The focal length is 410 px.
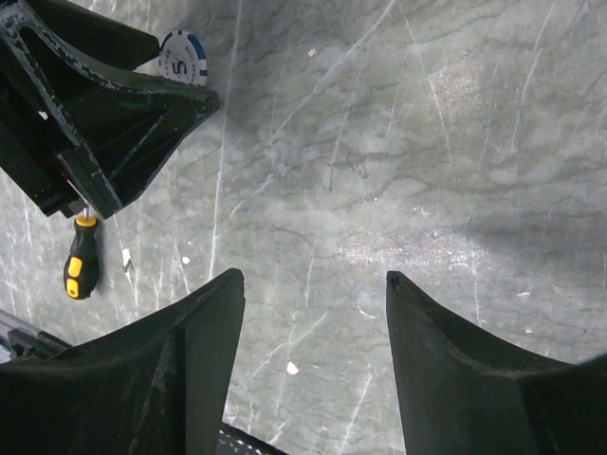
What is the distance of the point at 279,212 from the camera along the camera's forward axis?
0.23 meters

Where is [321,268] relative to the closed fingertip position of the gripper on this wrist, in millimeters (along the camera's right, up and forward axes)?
(6, -4, 71)

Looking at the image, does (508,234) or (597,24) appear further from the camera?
(508,234)

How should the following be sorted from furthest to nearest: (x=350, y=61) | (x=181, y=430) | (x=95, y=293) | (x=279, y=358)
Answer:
(x=95, y=293), (x=279, y=358), (x=350, y=61), (x=181, y=430)

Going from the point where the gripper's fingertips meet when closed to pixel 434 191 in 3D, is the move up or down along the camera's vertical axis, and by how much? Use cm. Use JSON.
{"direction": "up", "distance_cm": 3.3}

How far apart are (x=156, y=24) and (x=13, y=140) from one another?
134 millimetres

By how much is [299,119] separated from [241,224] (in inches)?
3.05

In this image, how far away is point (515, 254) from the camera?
15.6 cm

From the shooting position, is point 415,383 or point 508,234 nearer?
point 415,383

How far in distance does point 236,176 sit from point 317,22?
0.10 m

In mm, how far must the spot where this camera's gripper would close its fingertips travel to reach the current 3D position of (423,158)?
69

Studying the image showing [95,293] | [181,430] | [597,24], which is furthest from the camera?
[95,293]

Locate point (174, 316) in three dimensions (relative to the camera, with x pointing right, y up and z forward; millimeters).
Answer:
(-30, -21, 99)

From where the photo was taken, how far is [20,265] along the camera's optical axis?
51.6 centimetres

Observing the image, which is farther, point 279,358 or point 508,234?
point 279,358

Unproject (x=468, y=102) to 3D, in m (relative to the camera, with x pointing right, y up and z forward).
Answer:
(0.063, 0.047, 0.152)

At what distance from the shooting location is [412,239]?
0.18m

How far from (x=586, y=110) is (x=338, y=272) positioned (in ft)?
0.42

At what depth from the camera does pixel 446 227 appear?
6.73 inches

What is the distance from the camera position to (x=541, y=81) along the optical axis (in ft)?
0.45

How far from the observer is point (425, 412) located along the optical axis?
8.5 centimetres

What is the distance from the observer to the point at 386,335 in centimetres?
20.6

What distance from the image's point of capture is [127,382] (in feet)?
0.22

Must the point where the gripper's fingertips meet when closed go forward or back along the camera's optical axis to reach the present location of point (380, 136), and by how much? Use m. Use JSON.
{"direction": "forward", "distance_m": 0.029}

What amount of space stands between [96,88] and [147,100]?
28mm

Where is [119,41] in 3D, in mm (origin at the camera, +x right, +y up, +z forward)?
(-97, 98, 221)
